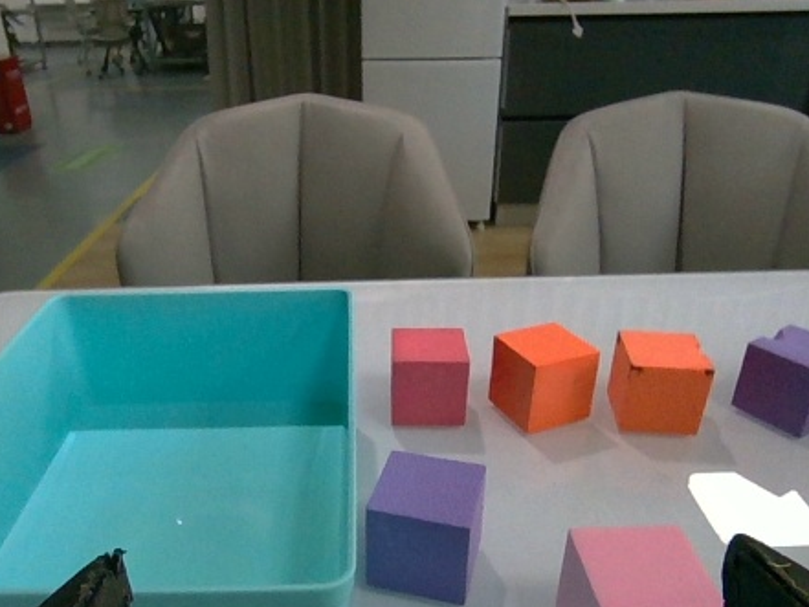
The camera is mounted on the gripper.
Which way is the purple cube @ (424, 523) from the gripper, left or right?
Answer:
right
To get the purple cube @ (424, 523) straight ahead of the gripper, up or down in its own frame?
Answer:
down
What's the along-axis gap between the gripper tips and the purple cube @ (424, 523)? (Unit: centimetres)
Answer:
approx. 22.4 cm
